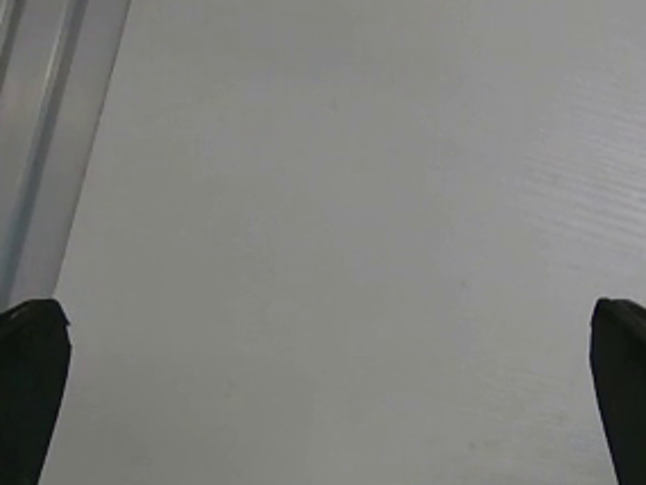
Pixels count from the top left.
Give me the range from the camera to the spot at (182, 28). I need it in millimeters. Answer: 407
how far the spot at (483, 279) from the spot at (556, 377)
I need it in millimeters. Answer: 53
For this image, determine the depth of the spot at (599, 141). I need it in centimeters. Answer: 39.3
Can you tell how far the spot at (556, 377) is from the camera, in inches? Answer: 15.3
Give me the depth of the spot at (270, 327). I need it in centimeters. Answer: 39.9
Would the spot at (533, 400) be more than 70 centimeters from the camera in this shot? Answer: No
